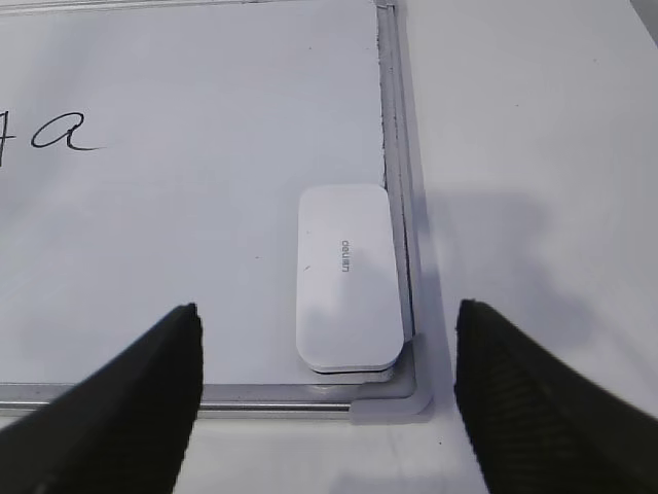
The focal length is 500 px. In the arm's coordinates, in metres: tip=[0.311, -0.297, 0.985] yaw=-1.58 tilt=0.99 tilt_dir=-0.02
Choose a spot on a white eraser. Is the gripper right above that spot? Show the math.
White eraser: pixel (349, 276)
Spot straight below the gripper: (317, 458)
Offset right in the picture ~ 0.019 m
Offset up in the picture ~ 0.099 m
Picture right, in the arm's axes = (cos(yaw), sin(yaw)) = (cos(-1.58), sin(-1.58)) = (-0.009, -1.000)
Picture up, in the arm's axes = (-sin(yaw), cos(yaw)) = (1.000, -0.009)
Move = offset right * picture right + offset up * picture up = 0.019 * (-0.009, -1.000) + 0.099 * (1.000, -0.009) = (0.099, -0.020) m
New position = tip + move = (0.311, -0.297) + (0.099, -0.020) = (0.410, -0.317) m
Distance to move = sqrt(0.099**2 + (-0.020)**2) = 0.101 m
Lined up (within 0.02 m)? 0.101 >= 0.02, so no
